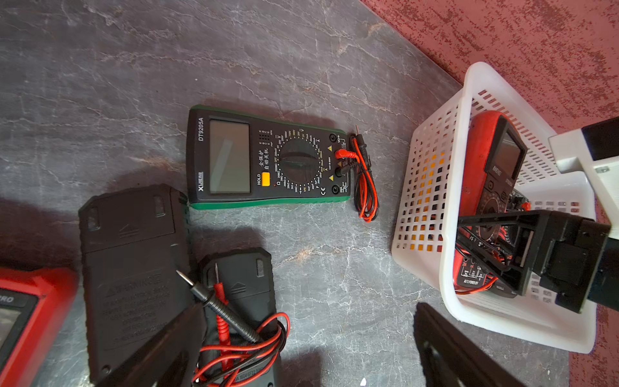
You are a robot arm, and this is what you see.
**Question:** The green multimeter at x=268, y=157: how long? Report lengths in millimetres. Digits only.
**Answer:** 150

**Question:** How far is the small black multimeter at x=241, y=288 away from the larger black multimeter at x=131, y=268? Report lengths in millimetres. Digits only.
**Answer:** 79

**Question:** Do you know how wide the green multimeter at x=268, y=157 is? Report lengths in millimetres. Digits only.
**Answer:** 78

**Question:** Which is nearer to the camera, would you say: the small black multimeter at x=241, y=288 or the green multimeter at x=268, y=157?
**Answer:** small black multimeter

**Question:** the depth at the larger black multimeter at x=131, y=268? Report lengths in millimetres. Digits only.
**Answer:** 146

